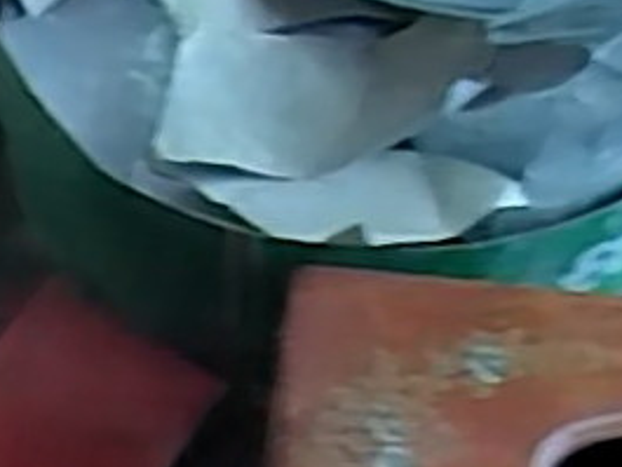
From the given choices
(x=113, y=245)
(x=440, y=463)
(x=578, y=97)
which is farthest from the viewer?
(x=113, y=245)

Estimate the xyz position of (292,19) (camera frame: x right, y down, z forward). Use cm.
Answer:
(-0.7, -7.6, 49.5)

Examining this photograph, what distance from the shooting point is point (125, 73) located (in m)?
0.511

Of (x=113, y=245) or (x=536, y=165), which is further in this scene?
(x=113, y=245)

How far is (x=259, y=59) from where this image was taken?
0.485 m

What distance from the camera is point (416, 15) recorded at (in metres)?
0.477

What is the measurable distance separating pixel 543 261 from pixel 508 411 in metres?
0.062

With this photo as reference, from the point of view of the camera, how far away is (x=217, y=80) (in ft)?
1.573

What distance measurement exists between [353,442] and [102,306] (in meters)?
0.140

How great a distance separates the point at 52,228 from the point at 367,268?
0.438 feet

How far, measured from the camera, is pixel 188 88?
478mm

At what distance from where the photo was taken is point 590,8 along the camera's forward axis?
0.465 m

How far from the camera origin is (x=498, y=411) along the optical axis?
38.5cm

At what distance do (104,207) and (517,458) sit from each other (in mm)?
159

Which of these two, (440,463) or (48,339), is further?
(48,339)

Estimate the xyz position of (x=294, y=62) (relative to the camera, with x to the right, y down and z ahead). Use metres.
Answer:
(-0.006, -0.059, 0.483)

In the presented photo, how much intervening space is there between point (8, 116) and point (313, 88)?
10.4 cm

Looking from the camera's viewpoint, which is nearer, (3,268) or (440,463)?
(440,463)

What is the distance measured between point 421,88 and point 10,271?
16.1 cm

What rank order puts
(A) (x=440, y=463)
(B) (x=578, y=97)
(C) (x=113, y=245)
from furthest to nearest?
(C) (x=113, y=245) → (B) (x=578, y=97) → (A) (x=440, y=463)

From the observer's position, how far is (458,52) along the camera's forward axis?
46.2 cm

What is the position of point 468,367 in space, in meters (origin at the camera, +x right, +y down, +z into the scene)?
(0.043, 0.036, 0.392)

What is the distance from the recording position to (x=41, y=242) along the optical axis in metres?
0.496
